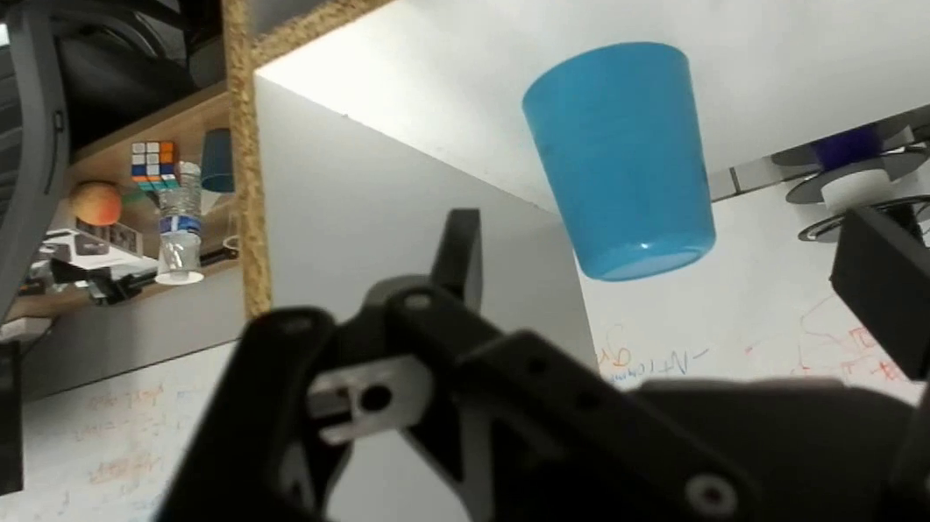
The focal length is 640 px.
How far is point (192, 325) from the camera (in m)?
1.72
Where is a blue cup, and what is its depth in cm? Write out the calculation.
Position in the image: (626, 163)
Endpoints: (599, 48), (638, 279)
Size in the image = sqrt((638 - 599)^2 + (279 - 48)^2) = 234 px
True size: about 10.2 cm
Depth = focal length * true size / size in the image = 640 * 10.2 / 234 = 27.9 cm
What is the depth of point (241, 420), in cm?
8.3
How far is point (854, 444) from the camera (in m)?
0.08
